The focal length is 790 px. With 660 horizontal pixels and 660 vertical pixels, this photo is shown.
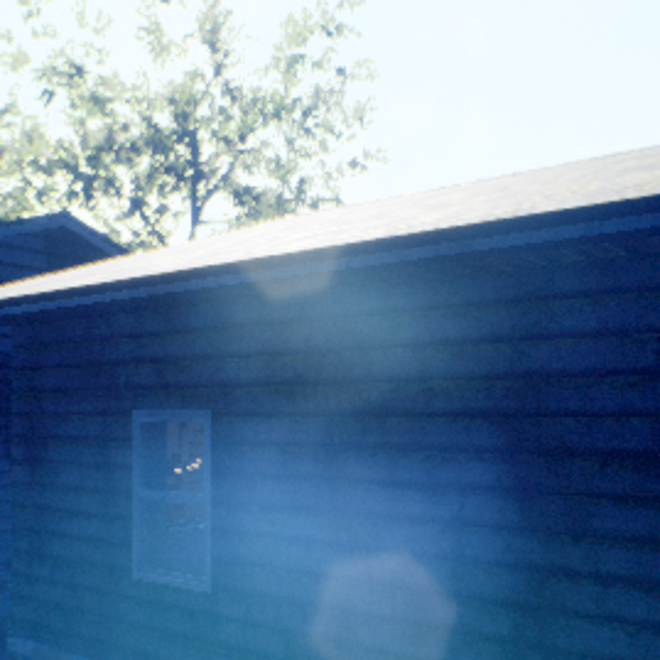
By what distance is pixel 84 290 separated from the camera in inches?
233

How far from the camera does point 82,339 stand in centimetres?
800

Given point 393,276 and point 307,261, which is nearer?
point 307,261

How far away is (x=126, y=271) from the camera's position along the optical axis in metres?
6.71

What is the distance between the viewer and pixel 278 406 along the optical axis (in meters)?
6.38

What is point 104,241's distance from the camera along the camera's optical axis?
1329cm

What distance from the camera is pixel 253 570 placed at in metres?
6.39

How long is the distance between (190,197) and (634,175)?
118 feet

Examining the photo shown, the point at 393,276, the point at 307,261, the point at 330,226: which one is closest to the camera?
the point at 307,261

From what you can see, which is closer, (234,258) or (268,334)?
(234,258)

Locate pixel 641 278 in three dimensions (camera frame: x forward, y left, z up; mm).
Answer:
(4769, -1868, 284)

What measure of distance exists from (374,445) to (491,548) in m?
1.16

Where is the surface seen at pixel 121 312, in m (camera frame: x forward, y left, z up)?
(7.52, 1.99, 0.13)

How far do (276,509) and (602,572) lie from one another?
2.65 meters

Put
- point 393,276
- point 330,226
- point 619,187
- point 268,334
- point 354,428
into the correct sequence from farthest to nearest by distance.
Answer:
point 330,226
point 268,334
point 354,428
point 393,276
point 619,187

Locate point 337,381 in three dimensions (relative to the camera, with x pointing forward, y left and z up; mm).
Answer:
(6047, -54, -426)

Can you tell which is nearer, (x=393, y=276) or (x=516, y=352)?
(x=516, y=352)

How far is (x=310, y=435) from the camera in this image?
6155mm

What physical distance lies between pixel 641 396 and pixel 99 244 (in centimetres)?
1042

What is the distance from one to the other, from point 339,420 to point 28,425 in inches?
165

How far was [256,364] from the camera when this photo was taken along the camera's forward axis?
6559mm

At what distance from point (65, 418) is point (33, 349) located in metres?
0.94

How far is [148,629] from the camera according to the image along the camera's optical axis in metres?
7.10
